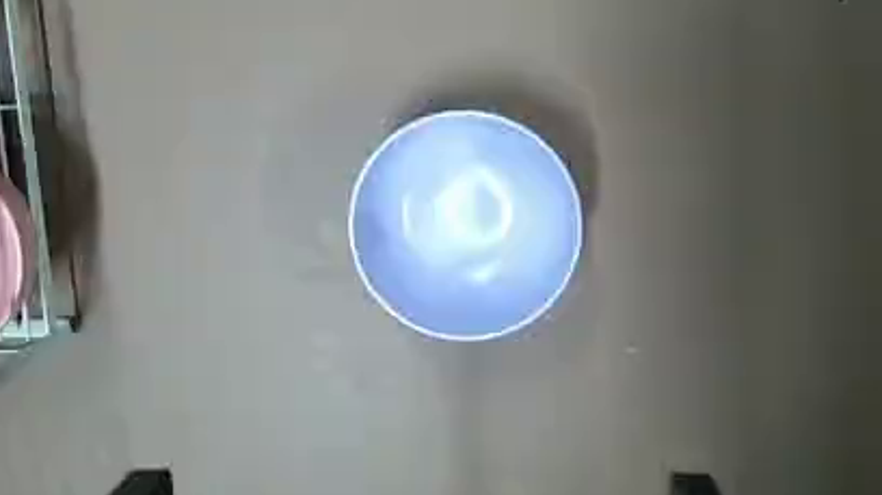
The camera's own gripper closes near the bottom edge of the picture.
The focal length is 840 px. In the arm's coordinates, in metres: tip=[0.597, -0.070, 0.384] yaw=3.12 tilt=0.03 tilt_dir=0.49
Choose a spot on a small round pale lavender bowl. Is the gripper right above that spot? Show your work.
Small round pale lavender bowl: at (468, 225)
Spot straight below the gripper: (481, 215)
Gap right in the picture ≈ -0.008 m
Gap up in the picture ≈ -0.006 m
Picture right, in the arm's axes = (cos(yaw), sin(yaw)) = (cos(3.12), sin(3.12)) = (-1.000, 0.022)
Picture up, in the arm's axes = (-sin(yaw), cos(yaw)) = (-0.022, -1.000)
Move = gap right × picture right + gap up × picture up = -0.008 × (-1.000, 0.022) + (-0.006) × (-0.022, -1.000) = (0.008, 0.006) m
Goal = tip + move = (0.597, -0.070) + (0.008, 0.006) = (0.605, -0.064) m
Distance to move = √(0.008² + 0.006²) = 0.010 m
Lined up (within 0.02 m)? 0.010 < 0.02, so yes
